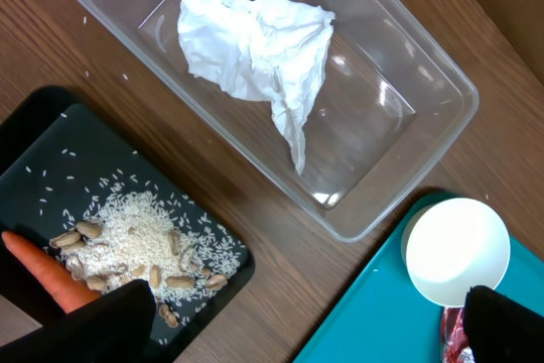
Asked to hand over the left-hand one of the two as seen in the picture, which would you give, the carrot @ [71, 292] or the red wrapper @ [451, 319]?
A. the carrot
B. the red wrapper
Answer: A. the carrot
Does hugging the left side of the frame give less or more clearance from the carrot @ [71, 292] than hugging the right side?
A. more
B. less
Answer: B. less
